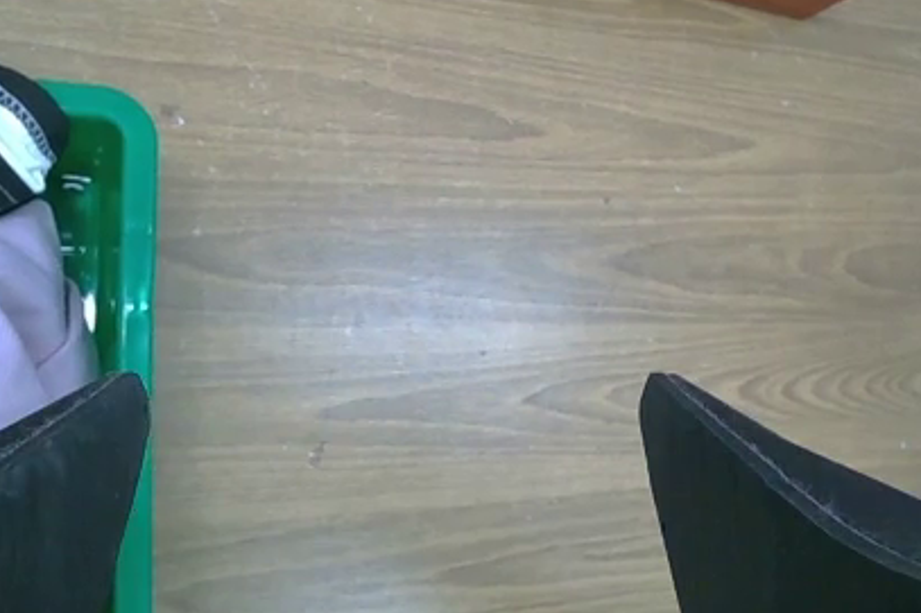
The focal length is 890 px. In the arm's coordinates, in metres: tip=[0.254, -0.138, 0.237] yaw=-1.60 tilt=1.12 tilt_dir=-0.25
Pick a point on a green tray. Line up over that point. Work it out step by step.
Green tray: pixel (102, 182)
Going straight down, the gripper lands at: (186, 433)
Offset right in the picture ≈ -0.039 m
Offset up in the picture ≈ 0.091 m
Picture right, in the arm's axes = (cos(yaw), sin(yaw)) = (cos(-1.60), sin(-1.60)) = (-0.029, -1.000)
Picture up, in the arm's axes = (-sin(yaw), cos(yaw)) = (1.000, -0.029)
Move = offset right * picture right + offset up * picture up = -0.039 * (-0.029, -1.000) + 0.091 * (1.000, -0.029) = (0.092, 0.036) m
Goal = tip + move = (0.254, -0.138) + (0.092, 0.036) = (0.346, -0.102) m
Length of the move = sqrt(0.092^2 + 0.036^2) = 0.099 m
Lined up before the move (within 0.02 m)? 0.099 >= 0.02, so no
